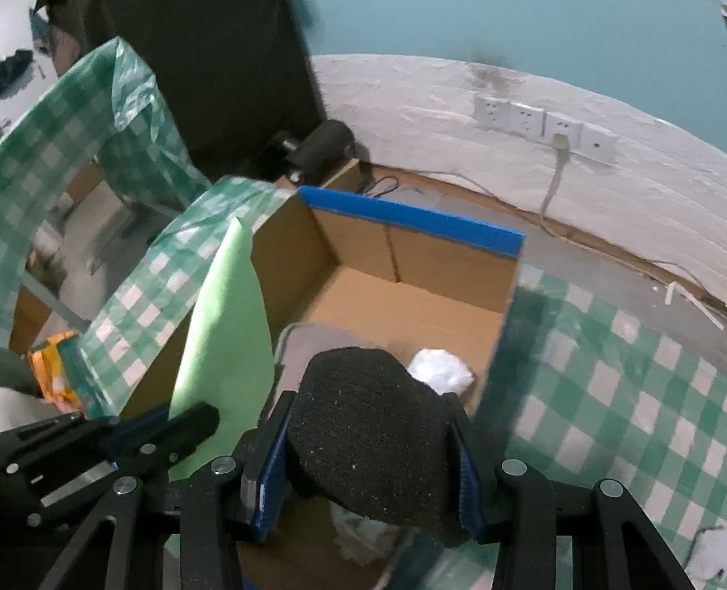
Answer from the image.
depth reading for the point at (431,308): 34 centimetres
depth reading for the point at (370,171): 108 centimetres
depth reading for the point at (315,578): 20 centimetres
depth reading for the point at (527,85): 57 centimetres
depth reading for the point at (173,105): 60 centimetres
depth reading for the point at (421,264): 32 centimetres
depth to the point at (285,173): 91 centimetres
